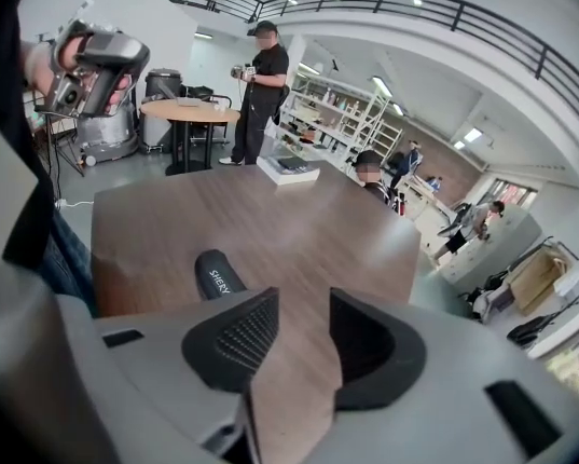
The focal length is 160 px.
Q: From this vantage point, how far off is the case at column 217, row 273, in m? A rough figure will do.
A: 0.28 m.
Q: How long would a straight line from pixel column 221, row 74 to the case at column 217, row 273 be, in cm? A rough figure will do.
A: 723 cm.
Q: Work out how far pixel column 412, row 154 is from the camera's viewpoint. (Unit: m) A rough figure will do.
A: 2.93 m.
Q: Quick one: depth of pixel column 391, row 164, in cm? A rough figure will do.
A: 518 cm.
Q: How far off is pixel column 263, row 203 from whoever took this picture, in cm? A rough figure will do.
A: 53 cm.
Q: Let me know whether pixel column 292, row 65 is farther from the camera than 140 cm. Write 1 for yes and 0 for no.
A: 1
